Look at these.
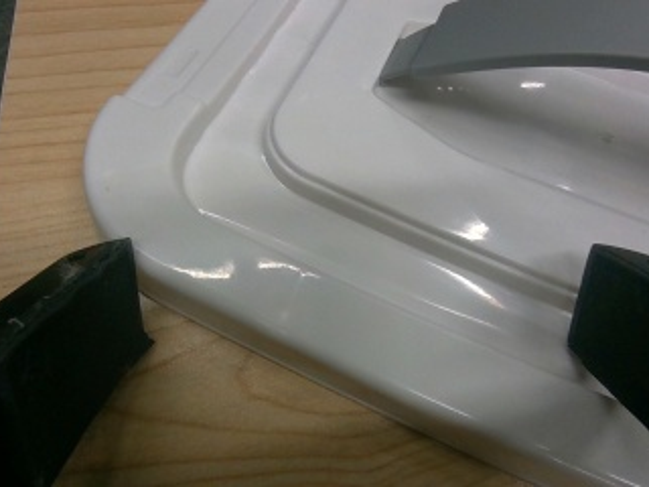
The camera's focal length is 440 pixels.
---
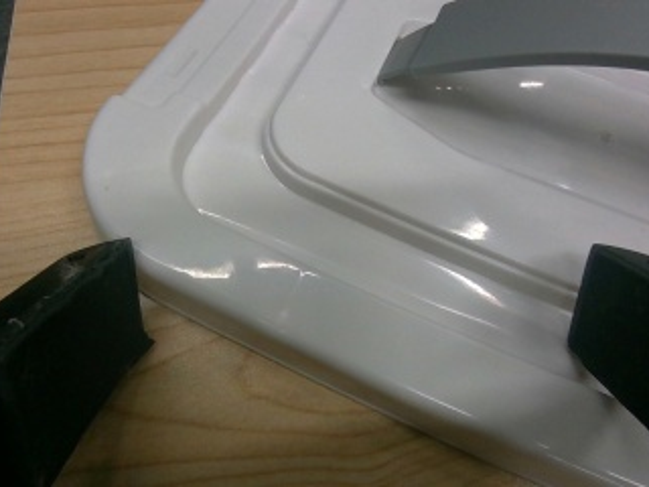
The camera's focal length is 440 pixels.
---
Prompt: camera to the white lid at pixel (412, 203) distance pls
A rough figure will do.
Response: about 11 cm

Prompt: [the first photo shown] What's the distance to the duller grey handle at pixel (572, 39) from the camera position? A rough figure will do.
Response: about 9 cm

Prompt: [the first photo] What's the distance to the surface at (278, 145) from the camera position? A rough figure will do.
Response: about 12 cm

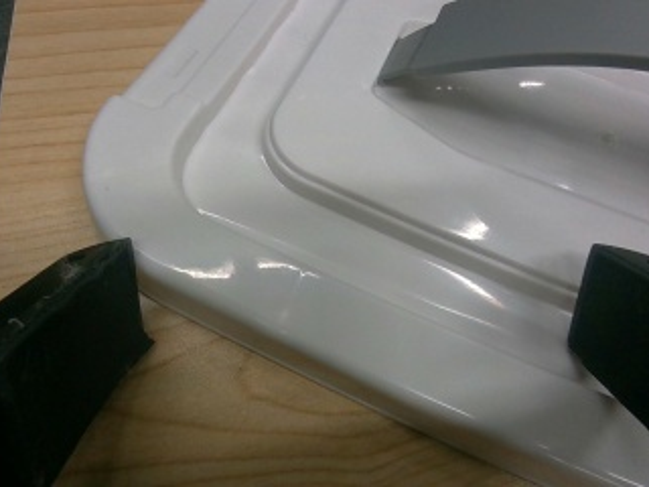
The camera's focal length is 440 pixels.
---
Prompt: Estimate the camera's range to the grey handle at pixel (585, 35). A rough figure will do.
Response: about 9 cm

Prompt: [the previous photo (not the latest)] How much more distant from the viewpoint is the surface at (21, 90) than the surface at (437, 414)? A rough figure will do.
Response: about 4 cm

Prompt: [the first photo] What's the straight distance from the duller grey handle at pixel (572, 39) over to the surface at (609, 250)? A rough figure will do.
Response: about 5 cm

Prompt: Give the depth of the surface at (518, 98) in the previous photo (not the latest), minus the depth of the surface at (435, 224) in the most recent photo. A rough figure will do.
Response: 2 cm

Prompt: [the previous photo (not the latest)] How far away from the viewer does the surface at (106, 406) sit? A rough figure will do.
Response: about 9 cm

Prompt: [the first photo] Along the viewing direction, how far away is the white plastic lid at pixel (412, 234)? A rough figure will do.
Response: about 11 cm

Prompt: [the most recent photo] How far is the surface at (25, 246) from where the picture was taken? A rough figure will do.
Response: about 11 cm

